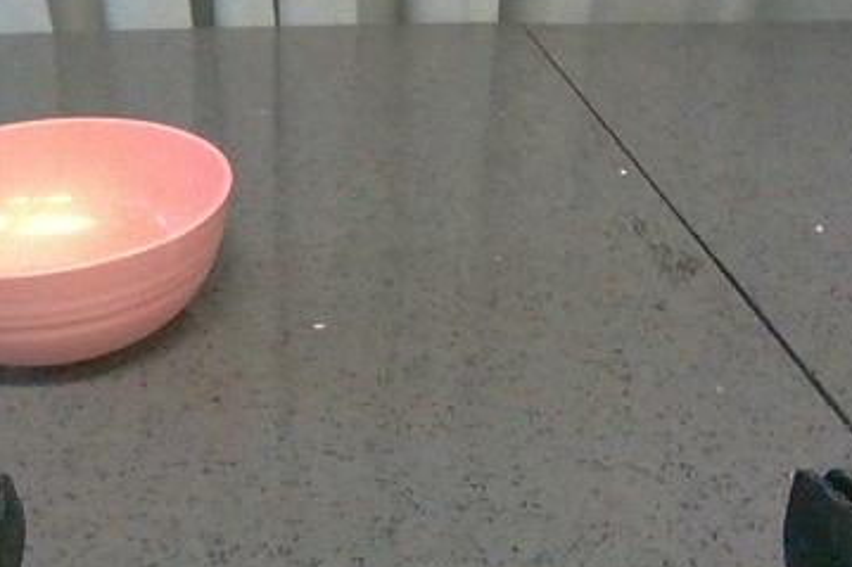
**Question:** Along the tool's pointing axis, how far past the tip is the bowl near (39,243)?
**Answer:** That'd be 10.9 in.

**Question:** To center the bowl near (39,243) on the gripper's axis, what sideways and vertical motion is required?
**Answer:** The gripper should go 4.7 in left and 4.5 in down.

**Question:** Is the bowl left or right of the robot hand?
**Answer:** Going by the photo, left.

